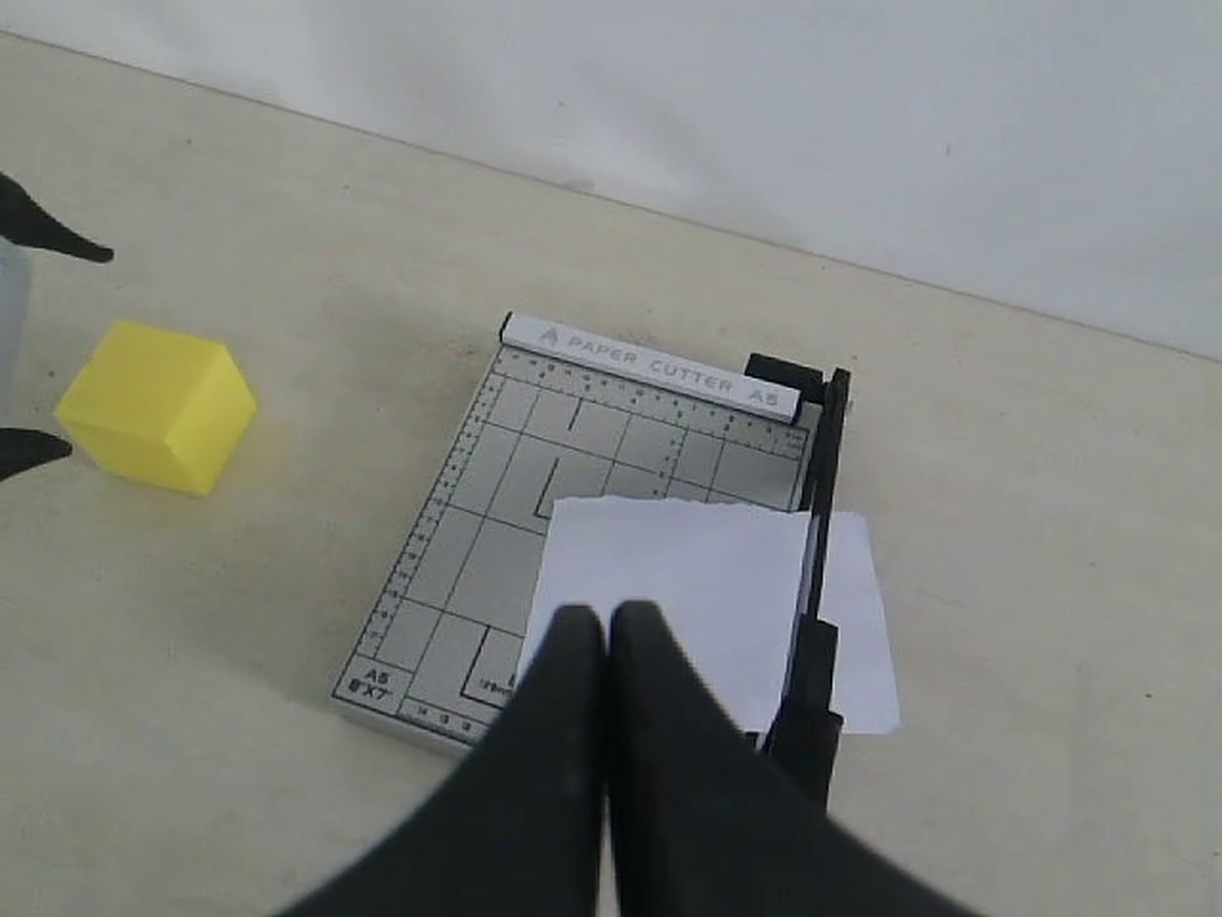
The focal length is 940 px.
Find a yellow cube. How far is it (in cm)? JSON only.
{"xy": [159, 405], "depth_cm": 46.6}
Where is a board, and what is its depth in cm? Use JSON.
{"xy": [579, 411], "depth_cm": 49.5}
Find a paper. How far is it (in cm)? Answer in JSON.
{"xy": [718, 564], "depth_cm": 44.9}
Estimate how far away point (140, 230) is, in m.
0.61
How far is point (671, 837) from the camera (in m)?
0.07
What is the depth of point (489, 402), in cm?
49.7
